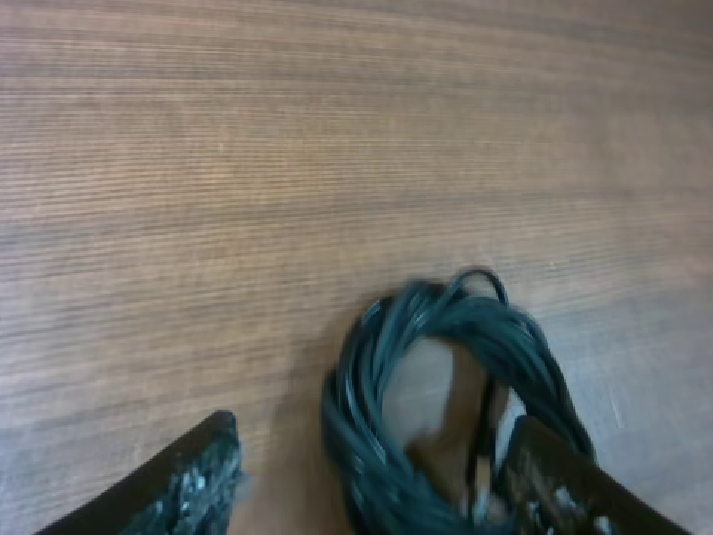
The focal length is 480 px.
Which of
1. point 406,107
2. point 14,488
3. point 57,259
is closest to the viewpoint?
point 14,488

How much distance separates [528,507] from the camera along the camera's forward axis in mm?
82

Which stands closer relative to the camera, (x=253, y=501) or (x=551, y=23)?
(x=253, y=501)

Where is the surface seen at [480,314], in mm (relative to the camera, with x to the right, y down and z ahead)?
(45, 17, 172)

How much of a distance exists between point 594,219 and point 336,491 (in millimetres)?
172

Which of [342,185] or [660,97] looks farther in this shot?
[660,97]

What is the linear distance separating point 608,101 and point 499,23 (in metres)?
0.075

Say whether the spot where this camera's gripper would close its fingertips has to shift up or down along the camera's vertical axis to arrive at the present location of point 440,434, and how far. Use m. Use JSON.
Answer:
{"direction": "down", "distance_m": 0.026}

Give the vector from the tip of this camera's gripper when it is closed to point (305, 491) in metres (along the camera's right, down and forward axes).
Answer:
(-0.020, 0.036, 0.055)

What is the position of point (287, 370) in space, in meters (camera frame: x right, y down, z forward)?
(-0.023, 0.034, 0.161)

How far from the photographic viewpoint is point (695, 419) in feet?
0.685

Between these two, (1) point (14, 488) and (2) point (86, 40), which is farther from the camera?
(2) point (86, 40)

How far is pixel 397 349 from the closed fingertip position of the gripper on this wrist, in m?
0.072

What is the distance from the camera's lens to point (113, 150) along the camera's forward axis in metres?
0.167

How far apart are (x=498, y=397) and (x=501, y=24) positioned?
7.71 inches

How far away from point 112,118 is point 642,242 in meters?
0.241

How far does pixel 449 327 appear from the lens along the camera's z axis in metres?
0.174

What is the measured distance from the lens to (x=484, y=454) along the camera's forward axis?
172mm

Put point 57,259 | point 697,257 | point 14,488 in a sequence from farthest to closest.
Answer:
point 697,257 > point 57,259 > point 14,488

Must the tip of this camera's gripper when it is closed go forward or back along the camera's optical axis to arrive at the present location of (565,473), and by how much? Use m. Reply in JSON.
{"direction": "back", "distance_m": 0.026}

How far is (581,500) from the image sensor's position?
0.209 ft

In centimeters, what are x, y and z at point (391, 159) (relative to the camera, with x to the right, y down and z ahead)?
(1.5, -4.5, 20.2)

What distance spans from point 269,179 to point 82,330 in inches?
3.14

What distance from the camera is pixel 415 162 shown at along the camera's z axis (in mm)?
206

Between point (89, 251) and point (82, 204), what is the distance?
0.016 m

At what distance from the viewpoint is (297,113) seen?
195 millimetres

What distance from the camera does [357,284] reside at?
0.586 feet
